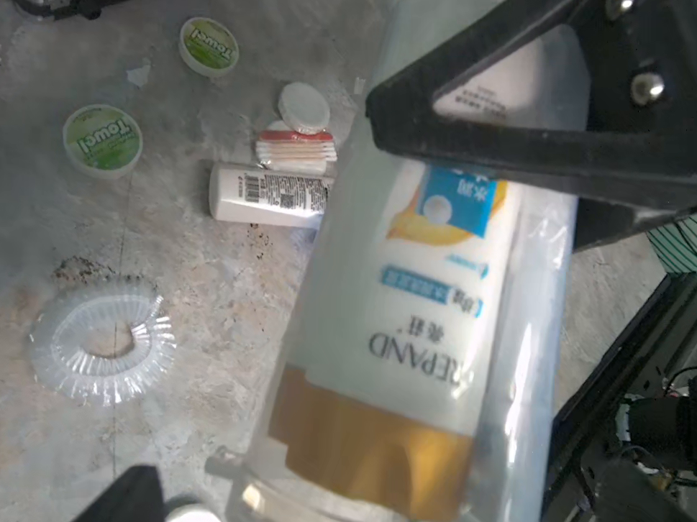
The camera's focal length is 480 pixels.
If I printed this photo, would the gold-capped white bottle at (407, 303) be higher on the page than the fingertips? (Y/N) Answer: Y
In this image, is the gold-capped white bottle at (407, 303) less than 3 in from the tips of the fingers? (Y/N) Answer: Y
